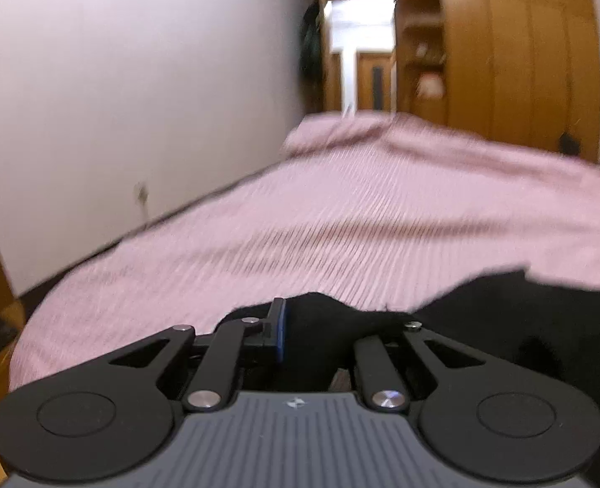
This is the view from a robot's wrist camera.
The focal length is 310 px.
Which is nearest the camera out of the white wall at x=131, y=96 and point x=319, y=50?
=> white wall at x=131, y=96
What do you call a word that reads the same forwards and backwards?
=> A palindrome
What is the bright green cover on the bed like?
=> The cover is pink, not green.
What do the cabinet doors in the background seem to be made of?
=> They seem to be made of wood.
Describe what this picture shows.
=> A black and grey gripper is in front of a bed with a striped, light-coloured cover, with dark fabric lying on it, a pale wall to the left and tall cabinets behind.
